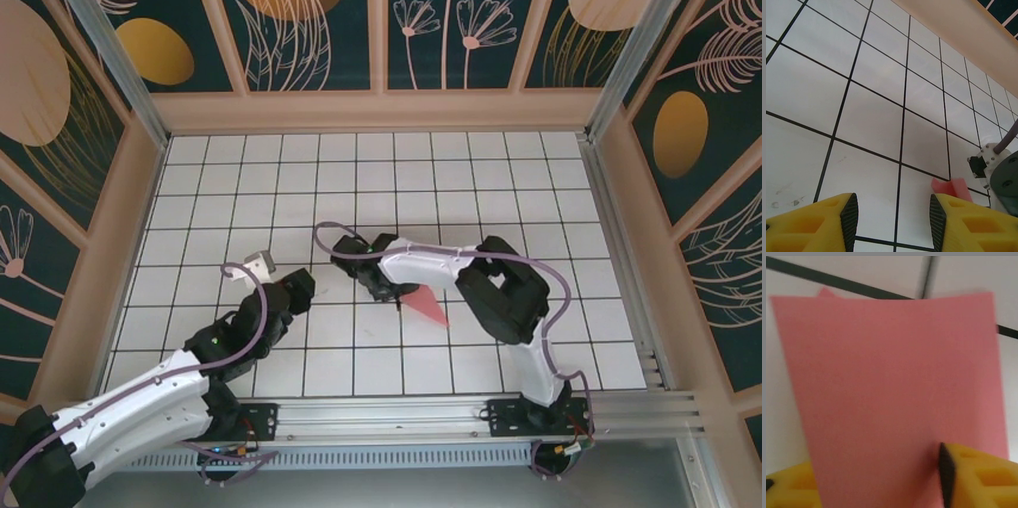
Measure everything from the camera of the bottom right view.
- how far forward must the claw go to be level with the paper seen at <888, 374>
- 0.009m.
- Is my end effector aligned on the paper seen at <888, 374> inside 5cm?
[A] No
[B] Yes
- [B] Yes
